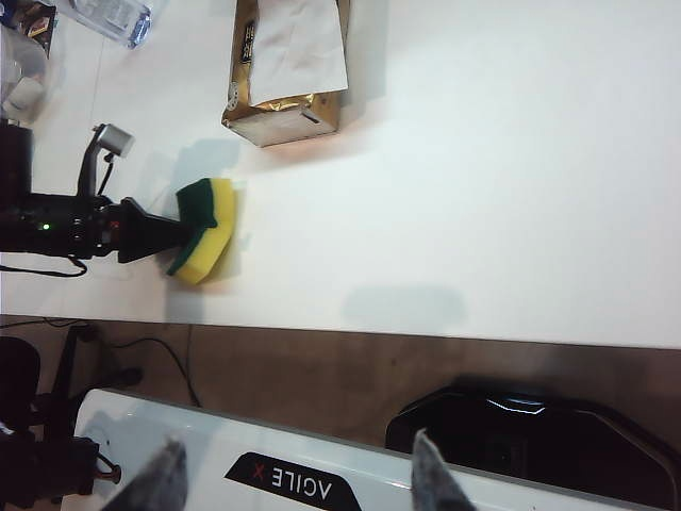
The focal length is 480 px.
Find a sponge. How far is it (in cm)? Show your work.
Pixel: (204, 201)
Edges: (196, 283), (209, 179)
Span in the image = √((209 − 196)² + (283 − 179)²) = 105 px
Physical span ≈ 10.6 cm
Depth = focal length × physical span / span in the image = 480 × 10.6 / 105 = 48.5 cm
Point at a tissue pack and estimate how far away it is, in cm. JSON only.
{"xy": [303, 116], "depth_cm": 40.9}
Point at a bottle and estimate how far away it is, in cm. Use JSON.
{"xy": [123, 20], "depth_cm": 63.9}
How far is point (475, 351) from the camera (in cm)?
110.3
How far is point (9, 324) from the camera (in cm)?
214.0
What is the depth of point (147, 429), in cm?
51.4
